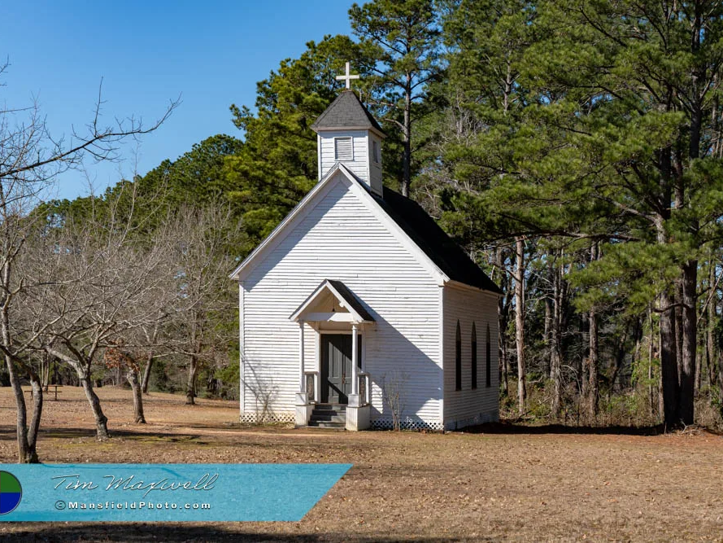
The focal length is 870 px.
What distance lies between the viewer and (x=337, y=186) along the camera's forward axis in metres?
25.1

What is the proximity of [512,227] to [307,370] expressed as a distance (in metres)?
7.21

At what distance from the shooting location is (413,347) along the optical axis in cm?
2409

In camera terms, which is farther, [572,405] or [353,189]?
[572,405]

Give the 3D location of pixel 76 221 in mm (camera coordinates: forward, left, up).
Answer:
(47095, 15425, 2725)

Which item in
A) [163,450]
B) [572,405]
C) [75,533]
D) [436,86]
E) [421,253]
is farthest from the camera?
[436,86]

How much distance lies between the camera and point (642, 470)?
1672cm

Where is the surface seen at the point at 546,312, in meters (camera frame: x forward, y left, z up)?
(42.43, -9.00, -1.97)

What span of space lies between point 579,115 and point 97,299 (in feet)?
48.9

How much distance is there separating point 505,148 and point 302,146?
15.8 meters

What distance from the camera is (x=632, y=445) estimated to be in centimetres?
2168

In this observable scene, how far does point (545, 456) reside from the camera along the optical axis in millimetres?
18743

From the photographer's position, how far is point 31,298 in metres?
19.5

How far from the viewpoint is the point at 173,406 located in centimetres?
3489

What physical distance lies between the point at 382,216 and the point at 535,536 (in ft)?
49.1

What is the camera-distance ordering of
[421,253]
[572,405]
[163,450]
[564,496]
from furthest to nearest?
[572,405]
[421,253]
[163,450]
[564,496]

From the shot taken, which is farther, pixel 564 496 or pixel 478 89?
pixel 478 89

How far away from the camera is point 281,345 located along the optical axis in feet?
83.1

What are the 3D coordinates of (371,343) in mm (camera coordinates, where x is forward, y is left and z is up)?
(24393, -272, -2021)

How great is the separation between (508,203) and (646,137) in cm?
409

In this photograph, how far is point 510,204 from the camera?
79.0ft

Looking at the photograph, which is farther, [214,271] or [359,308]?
[214,271]

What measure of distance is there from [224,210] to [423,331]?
19502 millimetres
